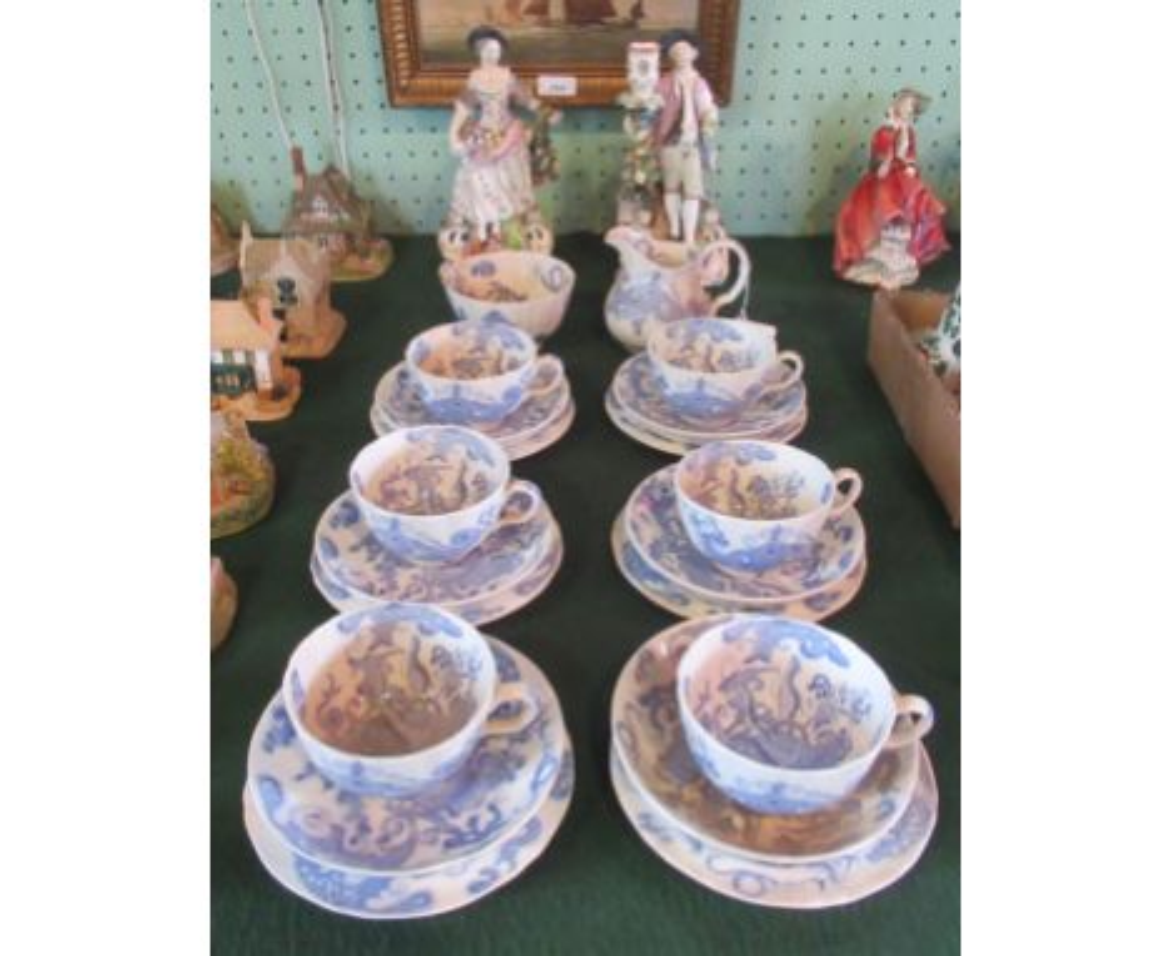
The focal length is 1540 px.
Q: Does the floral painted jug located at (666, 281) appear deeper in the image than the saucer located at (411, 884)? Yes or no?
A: yes
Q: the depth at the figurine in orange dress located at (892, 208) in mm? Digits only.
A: 1270
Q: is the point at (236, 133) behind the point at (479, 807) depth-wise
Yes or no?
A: yes
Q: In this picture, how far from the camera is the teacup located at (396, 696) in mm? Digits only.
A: 842
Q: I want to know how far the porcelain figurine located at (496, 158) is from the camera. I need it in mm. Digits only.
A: 1220
